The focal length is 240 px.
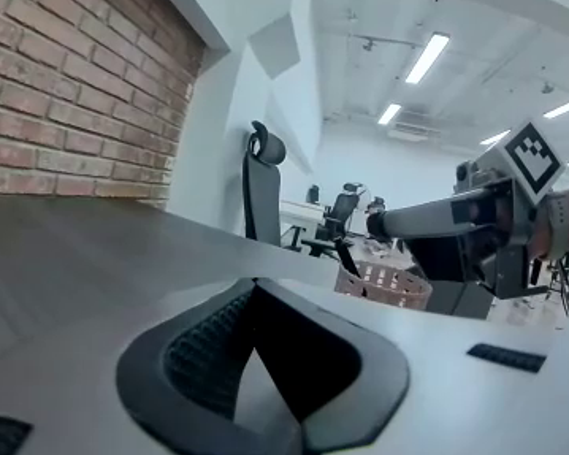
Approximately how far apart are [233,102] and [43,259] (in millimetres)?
825

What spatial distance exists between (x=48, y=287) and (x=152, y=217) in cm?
41.4

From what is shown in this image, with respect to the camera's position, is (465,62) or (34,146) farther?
(465,62)

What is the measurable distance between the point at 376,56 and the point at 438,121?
2272 millimetres

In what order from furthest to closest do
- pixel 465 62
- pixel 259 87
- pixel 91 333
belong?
pixel 465 62, pixel 259 87, pixel 91 333

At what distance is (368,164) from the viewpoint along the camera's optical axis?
4.53m

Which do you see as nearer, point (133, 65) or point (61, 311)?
point (61, 311)

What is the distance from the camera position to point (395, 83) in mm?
3623

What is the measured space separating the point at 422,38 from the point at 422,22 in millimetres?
313

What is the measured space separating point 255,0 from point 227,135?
641 mm

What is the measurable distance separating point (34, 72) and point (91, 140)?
235 mm

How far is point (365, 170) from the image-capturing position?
4.56 meters

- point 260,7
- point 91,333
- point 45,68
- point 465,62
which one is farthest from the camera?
point 465,62

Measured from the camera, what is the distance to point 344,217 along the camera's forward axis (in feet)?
11.12

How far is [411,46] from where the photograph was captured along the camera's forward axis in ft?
8.35

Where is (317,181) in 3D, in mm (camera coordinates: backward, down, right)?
(-4723, -891, 674)

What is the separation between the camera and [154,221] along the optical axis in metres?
0.56

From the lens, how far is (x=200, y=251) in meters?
0.48

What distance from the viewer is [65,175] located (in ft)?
1.47

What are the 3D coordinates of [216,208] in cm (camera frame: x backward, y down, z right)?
(-93.7, -6.9, -27.1)

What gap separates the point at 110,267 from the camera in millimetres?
297

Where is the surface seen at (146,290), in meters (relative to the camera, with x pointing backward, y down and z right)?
(-0.284, 0.089, -0.171)

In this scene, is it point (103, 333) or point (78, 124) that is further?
point (78, 124)
